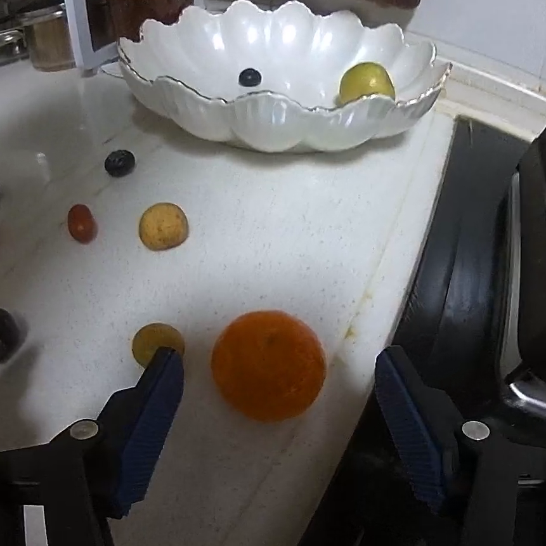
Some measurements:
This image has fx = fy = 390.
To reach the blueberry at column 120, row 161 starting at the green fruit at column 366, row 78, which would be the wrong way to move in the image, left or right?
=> right
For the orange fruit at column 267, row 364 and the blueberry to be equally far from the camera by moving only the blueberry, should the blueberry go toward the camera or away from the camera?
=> toward the camera
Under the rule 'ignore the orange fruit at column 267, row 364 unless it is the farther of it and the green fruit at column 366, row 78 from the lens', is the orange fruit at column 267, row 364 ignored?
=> yes
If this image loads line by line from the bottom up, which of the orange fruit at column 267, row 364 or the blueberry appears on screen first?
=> the orange fruit
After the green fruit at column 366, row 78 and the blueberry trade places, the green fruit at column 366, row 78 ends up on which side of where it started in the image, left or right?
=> left
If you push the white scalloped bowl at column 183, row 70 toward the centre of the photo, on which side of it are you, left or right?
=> left
